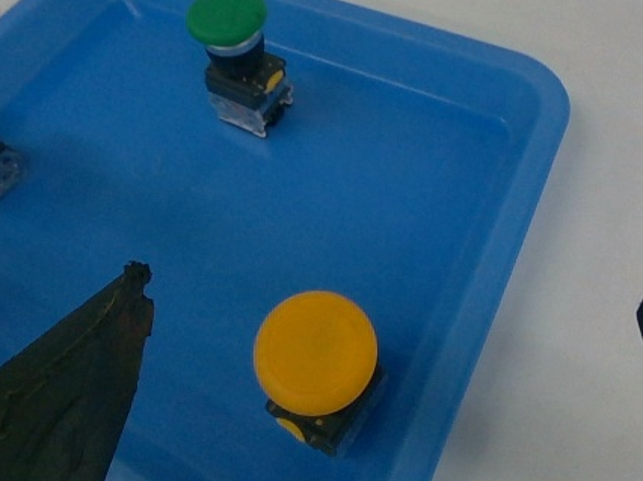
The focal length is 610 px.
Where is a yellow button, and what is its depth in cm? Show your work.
Pixel: (316, 350)
Edges: (315, 291), (315, 415)
Size in pixels = 415 - 291 = 124 px
Actual size: about 3.8 cm
Distance from the camera = focal length * actual size / size in pixels = 610 * 3.8 / 124 = 18.7 cm
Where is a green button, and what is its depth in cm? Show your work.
Pixel: (225, 15)
Edges: (186, 16), (264, 16)
Size in pixels = 264 - 186 = 78 px
Actual size: about 3.8 cm
Distance from the camera = focal length * actual size / size in pixels = 610 * 3.8 / 78 = 29.7 cm
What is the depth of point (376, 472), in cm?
22.6
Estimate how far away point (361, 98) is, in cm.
34.4
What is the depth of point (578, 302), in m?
0.269
